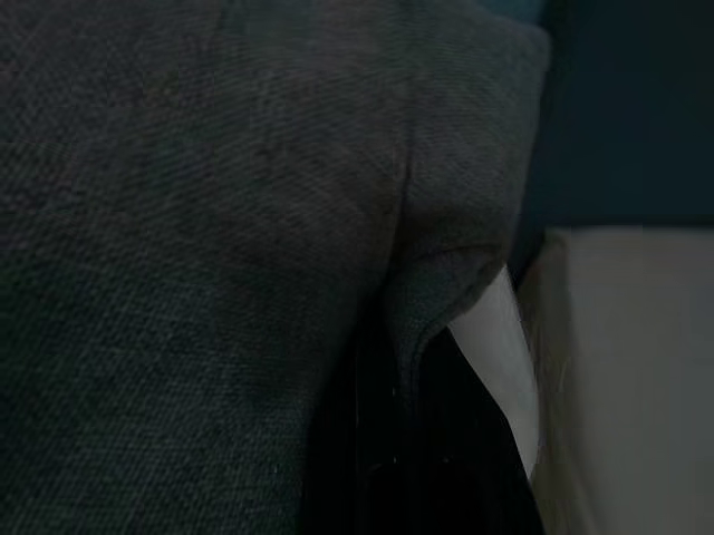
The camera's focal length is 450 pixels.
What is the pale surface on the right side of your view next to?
The dark woven cloth
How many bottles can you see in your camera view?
There are no bottles in view.
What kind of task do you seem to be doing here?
Handling cloth
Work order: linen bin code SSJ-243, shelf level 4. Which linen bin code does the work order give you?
The linen bin code is SSJ-243.
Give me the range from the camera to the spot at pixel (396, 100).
69 millimeters
